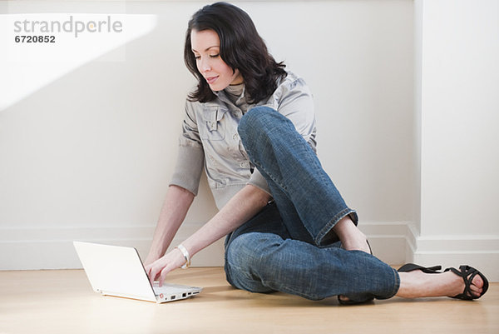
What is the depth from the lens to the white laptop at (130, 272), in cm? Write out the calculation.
Edge pixels: (85, 271), (201, 288)
True span across the line of sight ≈ 34.3 cm
Apparent span = sqrt((201 - 85)^2 + (288 - 271)^2) = 117 px
Focal length ≈ 1190 px
Depth = focal length * true span / apparent span = 1190 * 34.3 / 117 = 348.9 cm
